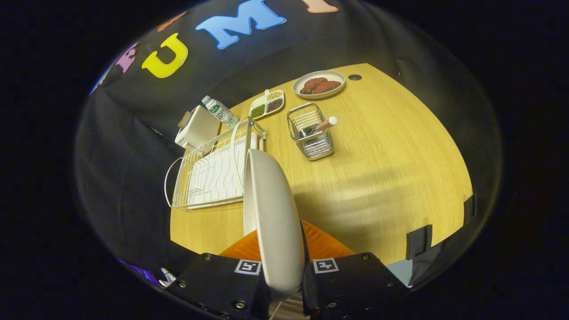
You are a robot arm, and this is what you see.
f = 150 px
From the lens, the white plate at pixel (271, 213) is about 83mm away.
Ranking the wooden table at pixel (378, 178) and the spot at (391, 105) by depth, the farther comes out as the spot at (391, 105).
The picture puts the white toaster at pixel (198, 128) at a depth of 472mm.
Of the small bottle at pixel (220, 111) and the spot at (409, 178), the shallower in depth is the spot at (409, 178).
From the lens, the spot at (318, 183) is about 290mm away.
